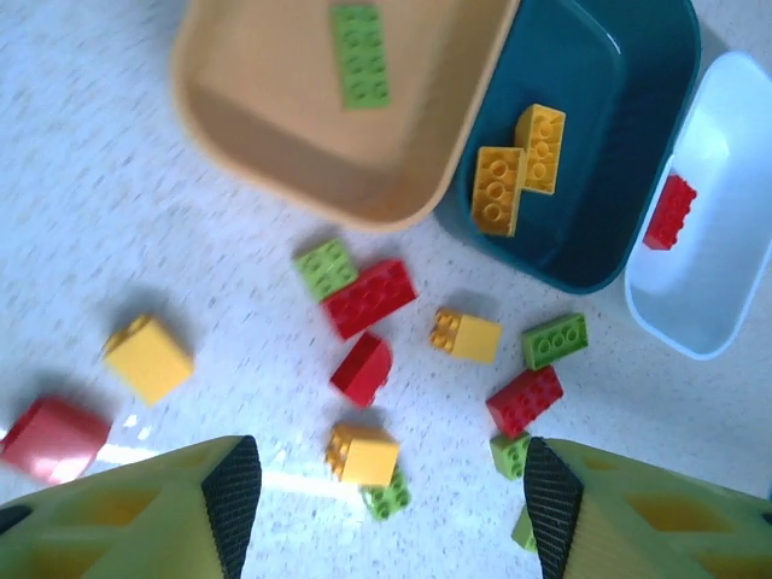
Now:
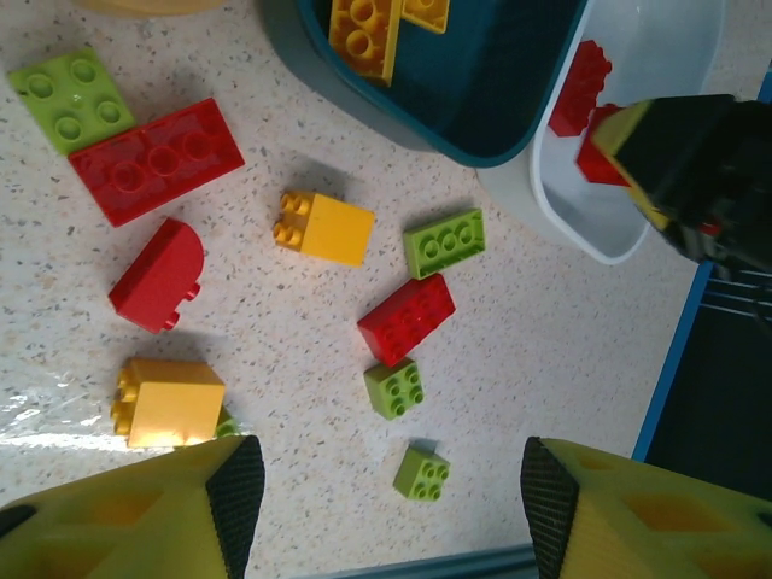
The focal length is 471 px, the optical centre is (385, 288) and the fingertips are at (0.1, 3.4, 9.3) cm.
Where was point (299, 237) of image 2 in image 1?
[451, 344]
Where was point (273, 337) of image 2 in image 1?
[426, 410]
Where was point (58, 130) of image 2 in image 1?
[319, 288]
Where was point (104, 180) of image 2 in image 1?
[338, 312]
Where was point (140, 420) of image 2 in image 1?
[349, 465]
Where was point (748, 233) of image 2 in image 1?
out of view
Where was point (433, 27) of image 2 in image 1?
[545, 191]
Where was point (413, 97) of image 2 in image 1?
[528, 243]
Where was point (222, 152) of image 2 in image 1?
[405, 290]
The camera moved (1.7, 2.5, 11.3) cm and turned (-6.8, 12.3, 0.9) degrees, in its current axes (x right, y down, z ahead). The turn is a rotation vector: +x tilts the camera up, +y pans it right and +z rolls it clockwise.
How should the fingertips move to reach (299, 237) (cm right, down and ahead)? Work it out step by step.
Match in image 1: (451, 344)
Lens distortion: small
Without the rotation = (451, 344) rotated by (6.8, -12.3, -0.9) degrees = (350, 287)
Disparity in x = 350 - 299 = 51 px
Pixels from centre = 350 - 385 = -35 px
Depth = (focal length * move right - pixels from centre * move ahead) / disparity = (471 * 1.7 - (-35) * 11.3) / 51 = (800.7 - (-395.5)) / 51 = 1196.2 / 51 = 23.5 cm
Right of the camera = (x - centre x) * depth / focal length = (299 - 385) * 23.5 / 471 = -4.3 cm
Down from the camera = (y - centre y) * depth / focal length = (237 - 288) * 23.5 / 471 = -2.5 cm
From the fingertips = (right, down, depth) - fingertips = (-4.3, -2.5, 23.5) - (0.1, 3.4, 9.3) = (-4.4, -5.9, 14.2) cm
Between the fingers? no
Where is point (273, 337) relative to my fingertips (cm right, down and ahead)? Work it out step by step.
Match in image 1: (426, 410)
Lens distortion: small
Without the rotation = (426, 410) rotated by (6.8, -12.3, -0.9) degrees = (326, 352)
Disparity in x = 326 - 273 = 53 px
Pixels from centre = 326 - 385 = -59 px
Depth = (focal length * move right - pixels from centre * move ahead) / disparity = (471 * 1.7 - (-59) * 11.3) / 53 = (800.7 - (-666.7)) / 53 = 1467.4 / 53 = 27.7 cm
Right of the camera = (x - centre x) * depth / focal length = (273 - 385) * 27.7 / 471 = -6.6 cm
Down from the camera = (y - centre y) * depth / focal length = (337 - 288) * 27.7 / 471 = 2.9 cm
From the fingertips = (right, down, depth) - fingertips = (-6.6, 2.9, 27.7) - (0.1, 3.4, 9.3) = (-6.7, -0.5, 18.4) cm
Between the fingers? no
